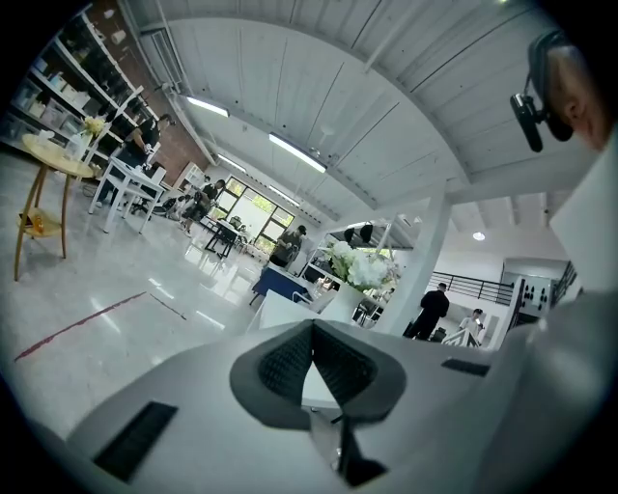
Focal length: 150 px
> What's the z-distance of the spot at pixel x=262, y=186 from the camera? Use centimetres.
442 cm.
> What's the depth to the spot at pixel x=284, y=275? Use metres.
2.08 m.
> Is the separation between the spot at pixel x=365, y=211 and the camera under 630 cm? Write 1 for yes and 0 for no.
1
